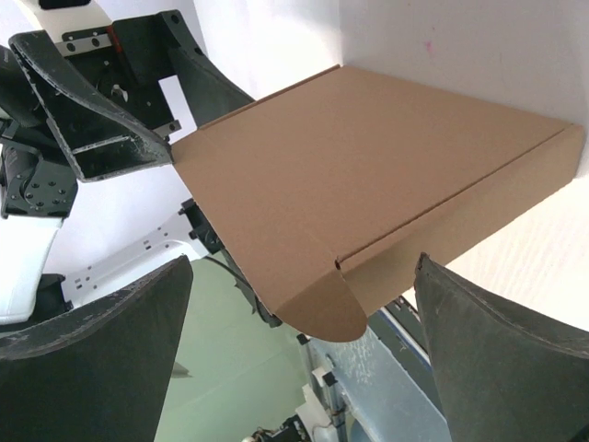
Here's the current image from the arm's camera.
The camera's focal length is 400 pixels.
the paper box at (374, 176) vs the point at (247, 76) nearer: the paper box at (374, 176)
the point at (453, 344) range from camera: 4 inches
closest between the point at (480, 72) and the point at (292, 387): the point at (480, 72)
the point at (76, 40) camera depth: 12 inches
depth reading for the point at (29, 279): 18 inches
